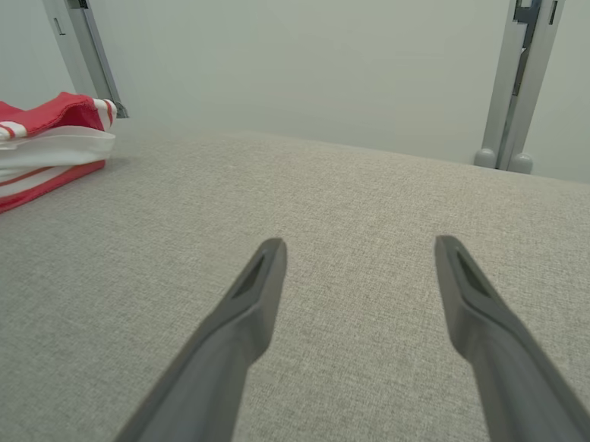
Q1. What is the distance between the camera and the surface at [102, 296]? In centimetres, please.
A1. 25.4 centimetres.

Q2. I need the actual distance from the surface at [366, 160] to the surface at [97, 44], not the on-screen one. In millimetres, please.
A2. 947 millimetres.

